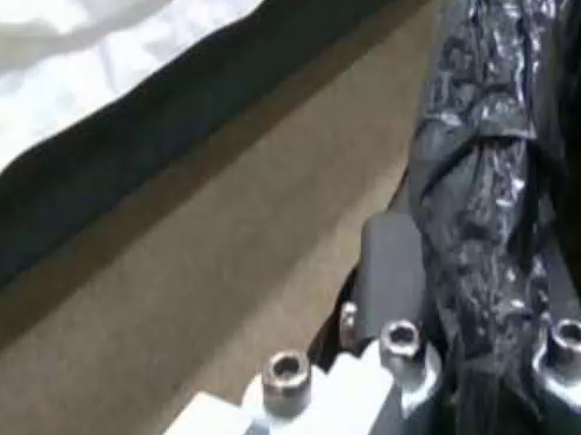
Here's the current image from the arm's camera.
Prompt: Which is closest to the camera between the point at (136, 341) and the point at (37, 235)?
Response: The point at (37, 235)

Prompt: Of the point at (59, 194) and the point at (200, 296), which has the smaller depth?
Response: The point at (59, 194)

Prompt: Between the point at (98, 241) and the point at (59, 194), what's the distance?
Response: 311mm

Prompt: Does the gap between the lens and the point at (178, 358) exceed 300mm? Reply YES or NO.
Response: YES

